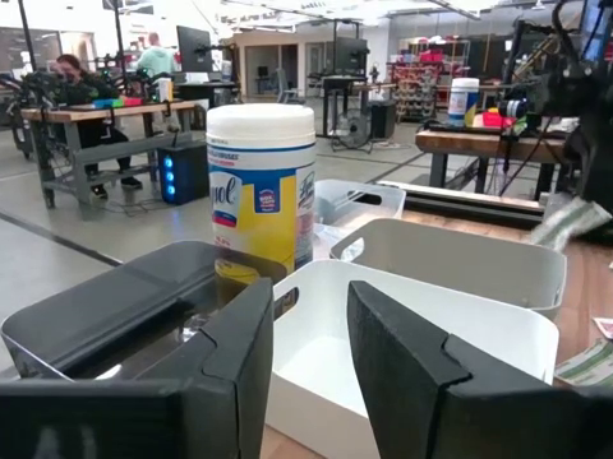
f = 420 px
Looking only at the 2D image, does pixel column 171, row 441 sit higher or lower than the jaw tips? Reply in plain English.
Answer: In the 2D image, pixel column 171, row 441 appears lower than the jaw tips.
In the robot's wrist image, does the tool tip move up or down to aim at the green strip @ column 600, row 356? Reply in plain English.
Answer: Down.
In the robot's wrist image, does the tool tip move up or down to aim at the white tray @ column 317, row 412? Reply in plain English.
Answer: Down.
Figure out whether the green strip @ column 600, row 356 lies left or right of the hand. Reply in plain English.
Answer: That's right.
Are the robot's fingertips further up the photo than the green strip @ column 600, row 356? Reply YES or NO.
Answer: YES.
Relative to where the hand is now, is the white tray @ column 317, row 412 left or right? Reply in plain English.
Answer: It's right for the white tray @ column 317, row 412.
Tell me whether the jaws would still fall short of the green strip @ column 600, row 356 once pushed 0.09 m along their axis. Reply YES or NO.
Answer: YES
